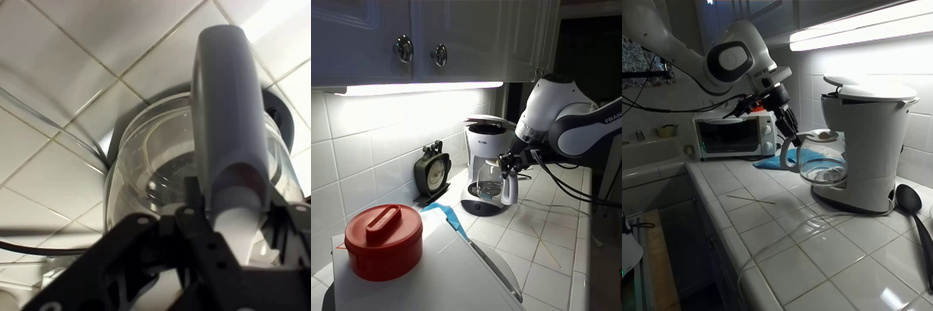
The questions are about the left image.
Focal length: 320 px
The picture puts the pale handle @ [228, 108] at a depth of 14 centimeters.
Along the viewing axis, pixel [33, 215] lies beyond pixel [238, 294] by 39 centimeters.
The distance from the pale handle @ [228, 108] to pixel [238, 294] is 9 centimeters.
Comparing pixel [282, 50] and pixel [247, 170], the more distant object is pixel [282, 50].
